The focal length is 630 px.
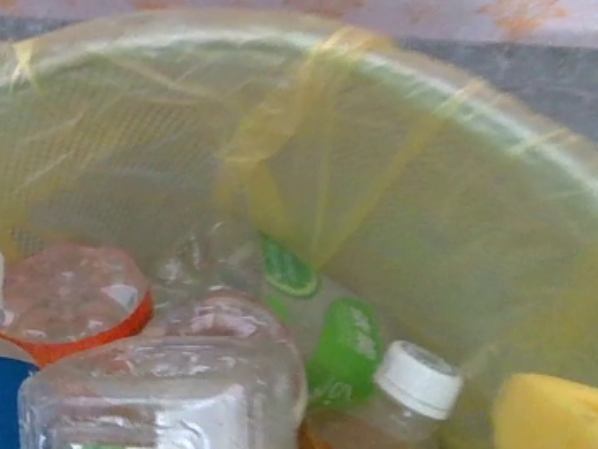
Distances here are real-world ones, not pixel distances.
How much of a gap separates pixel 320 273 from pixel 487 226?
0.114 m

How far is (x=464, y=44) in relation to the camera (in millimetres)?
496

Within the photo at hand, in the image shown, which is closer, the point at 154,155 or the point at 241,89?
the point at 241,89

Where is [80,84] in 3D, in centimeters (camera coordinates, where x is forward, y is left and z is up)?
(17.3, 6.3, 4.0)

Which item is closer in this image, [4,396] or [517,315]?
[4,396]

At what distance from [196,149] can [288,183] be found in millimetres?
37

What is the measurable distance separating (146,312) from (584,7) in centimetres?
38.5

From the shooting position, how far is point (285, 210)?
0.841 ft

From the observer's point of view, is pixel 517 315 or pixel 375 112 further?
pixel 517 315

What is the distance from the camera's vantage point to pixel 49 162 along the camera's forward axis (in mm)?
195

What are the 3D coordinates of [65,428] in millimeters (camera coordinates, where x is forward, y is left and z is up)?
(131, 49, -43)

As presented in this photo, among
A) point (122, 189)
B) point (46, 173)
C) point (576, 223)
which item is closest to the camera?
point (576, 223)

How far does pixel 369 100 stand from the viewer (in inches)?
6.81

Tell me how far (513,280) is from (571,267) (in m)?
0.028

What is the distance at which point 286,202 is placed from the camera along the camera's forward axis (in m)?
0.248

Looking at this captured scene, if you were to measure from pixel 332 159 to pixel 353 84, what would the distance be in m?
0.038

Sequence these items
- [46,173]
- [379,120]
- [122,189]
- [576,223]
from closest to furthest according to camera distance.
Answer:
[576,223], [379,120], [46,173], [122,189]

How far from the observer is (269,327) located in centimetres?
21.4

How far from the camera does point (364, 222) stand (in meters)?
0.237

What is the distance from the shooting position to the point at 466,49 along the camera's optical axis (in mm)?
495

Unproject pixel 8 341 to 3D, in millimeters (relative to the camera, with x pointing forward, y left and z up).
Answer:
(185, 87, -35)

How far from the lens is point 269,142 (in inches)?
8.06

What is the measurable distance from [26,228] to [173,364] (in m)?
0.105
